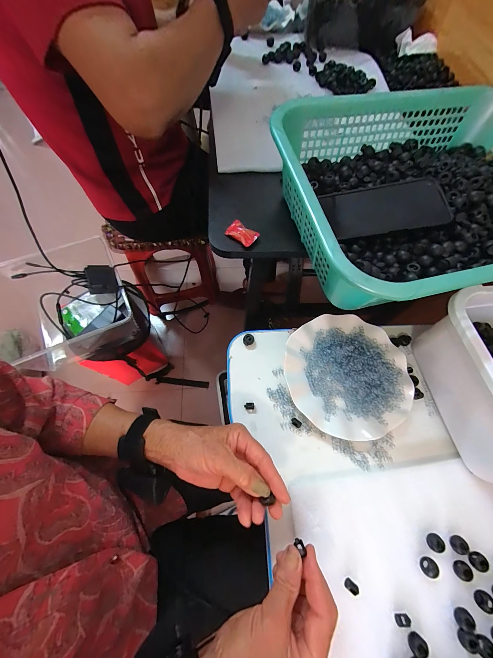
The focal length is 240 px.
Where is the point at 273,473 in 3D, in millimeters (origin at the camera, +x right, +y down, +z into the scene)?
(29, 156, 260)

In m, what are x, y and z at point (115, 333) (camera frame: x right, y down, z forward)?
(-0.375, 0.013, 0.693)

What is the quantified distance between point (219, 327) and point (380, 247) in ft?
2.809

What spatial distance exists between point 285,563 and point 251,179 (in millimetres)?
496

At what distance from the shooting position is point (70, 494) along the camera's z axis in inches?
10.88

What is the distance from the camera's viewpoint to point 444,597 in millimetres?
273

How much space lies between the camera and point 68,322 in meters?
0.722

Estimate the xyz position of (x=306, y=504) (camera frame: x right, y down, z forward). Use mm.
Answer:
(76, 222, 306)

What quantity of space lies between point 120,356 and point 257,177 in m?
0.606

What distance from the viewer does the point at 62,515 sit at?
10.29 inches

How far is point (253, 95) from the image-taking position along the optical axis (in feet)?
1.552

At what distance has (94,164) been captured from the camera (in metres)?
0.527

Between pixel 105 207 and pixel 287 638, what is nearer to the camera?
pixel 287 638

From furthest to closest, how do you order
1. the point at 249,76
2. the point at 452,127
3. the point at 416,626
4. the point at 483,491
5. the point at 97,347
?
the point at 97,347 → the point at 249,76 → the point at 452,127 → the point at 483,491 → the point at 416,626

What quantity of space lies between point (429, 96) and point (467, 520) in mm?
568

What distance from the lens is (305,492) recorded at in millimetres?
312

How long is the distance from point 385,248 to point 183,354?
0.911 meters

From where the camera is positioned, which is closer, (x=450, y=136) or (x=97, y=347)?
(x=450, y=136)

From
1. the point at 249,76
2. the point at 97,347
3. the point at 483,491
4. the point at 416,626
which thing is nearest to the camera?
the point at 416,626

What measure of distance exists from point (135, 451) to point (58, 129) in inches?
23.52

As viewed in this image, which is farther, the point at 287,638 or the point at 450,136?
the point at 450,136

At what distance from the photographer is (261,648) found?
192mm

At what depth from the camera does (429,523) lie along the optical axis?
0.981ft
